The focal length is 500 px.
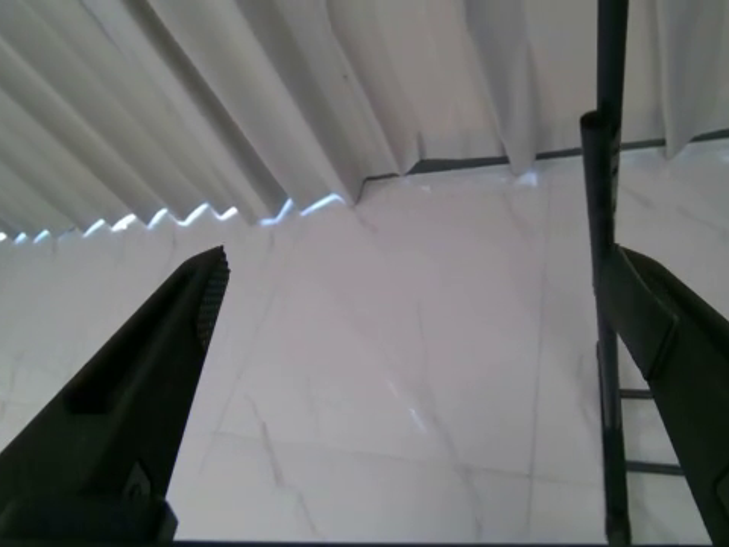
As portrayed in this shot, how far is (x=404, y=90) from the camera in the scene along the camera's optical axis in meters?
1.386

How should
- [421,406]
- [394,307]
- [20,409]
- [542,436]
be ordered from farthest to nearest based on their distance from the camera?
1. [20,409]
2. [394,307]
3. [421,406]
4. [542,436]

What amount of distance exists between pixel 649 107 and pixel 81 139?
178.2 centimetres

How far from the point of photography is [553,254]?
4.071 feet

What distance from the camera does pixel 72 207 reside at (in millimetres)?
2046

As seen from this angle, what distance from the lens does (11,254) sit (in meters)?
2.258

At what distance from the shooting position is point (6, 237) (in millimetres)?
2358

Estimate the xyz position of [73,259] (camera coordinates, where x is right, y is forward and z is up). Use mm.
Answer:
(-1194, 2045, 59)

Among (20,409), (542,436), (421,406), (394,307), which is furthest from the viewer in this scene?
(20,409)

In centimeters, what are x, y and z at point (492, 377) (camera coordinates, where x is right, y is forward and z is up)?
(29.1, 110.6, -23.5)

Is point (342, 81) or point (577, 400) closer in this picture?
point (577, 400)

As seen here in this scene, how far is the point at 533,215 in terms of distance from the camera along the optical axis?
1.335m

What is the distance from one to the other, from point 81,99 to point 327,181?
823 millimetres

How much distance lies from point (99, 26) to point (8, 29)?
1.067ft

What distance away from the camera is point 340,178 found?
155.5 centimetres

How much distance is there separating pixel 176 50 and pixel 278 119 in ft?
1.039

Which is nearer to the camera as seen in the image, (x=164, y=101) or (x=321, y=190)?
(x=164, y=101)

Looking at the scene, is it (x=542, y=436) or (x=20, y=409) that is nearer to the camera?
(x=542, y=436)

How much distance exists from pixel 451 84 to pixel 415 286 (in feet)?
1.825

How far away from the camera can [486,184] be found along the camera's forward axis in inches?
57.29

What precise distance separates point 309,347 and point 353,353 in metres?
0.138

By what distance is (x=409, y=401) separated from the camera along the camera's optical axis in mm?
1145

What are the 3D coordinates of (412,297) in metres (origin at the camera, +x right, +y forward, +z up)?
(0.130, 1.320, -0.064)
